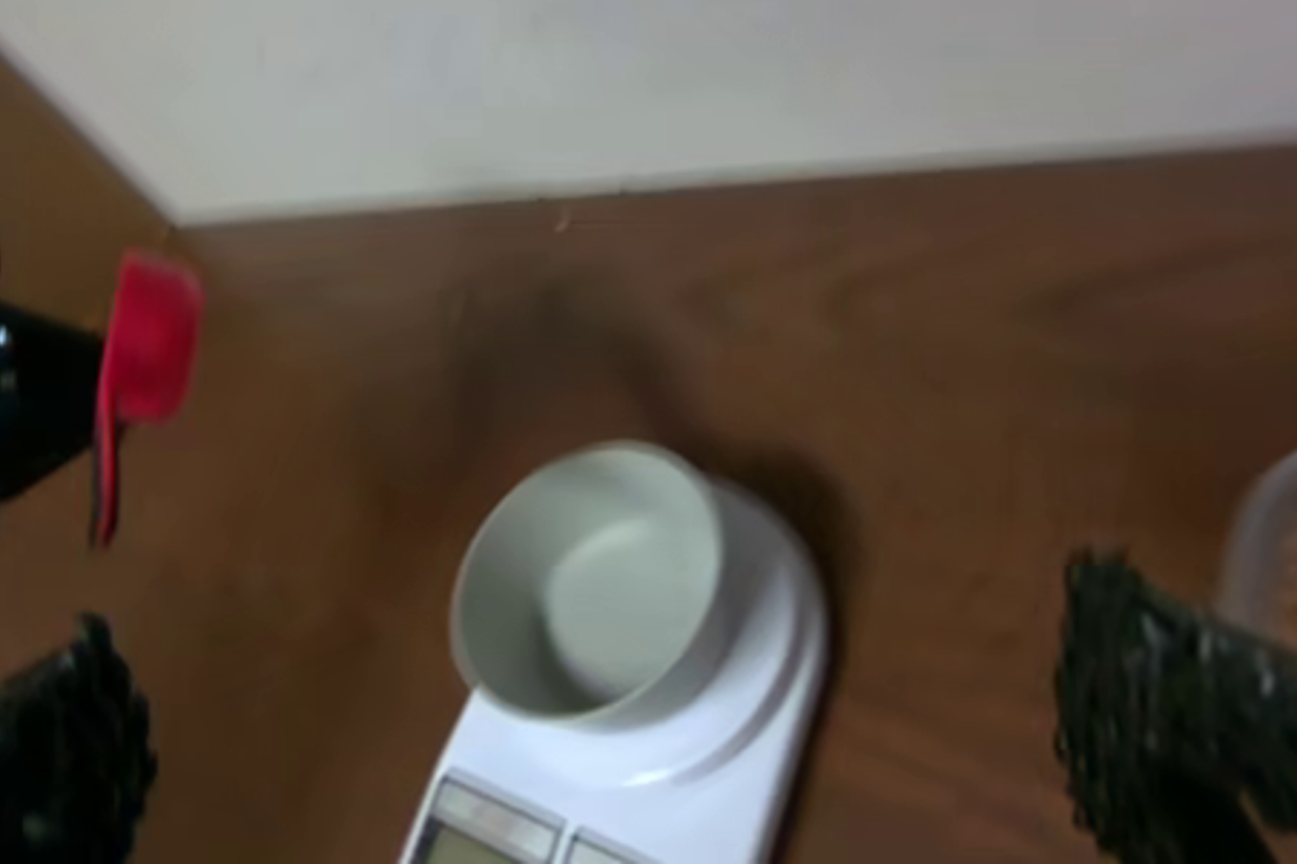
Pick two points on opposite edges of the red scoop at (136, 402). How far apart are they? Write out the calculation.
Actual span: about 2.7 cm
Edges: (97, 395), (173, 410)
Span in pixels = sqrt((173 - 97)^2 + (410 - 395)^2) = 77 px
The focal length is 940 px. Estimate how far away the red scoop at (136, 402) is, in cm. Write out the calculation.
Distance = focal length * actual span / span in pixels = 940 * 2.7 / 77 = 33.0 cm
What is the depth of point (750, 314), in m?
0.539
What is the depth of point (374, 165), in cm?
78.9
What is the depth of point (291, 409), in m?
0.700
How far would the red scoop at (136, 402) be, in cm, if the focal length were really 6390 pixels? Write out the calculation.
Distance = focal length * actual span / span in pixels = 6390 * 2.7 / 77 = 224.1 cm
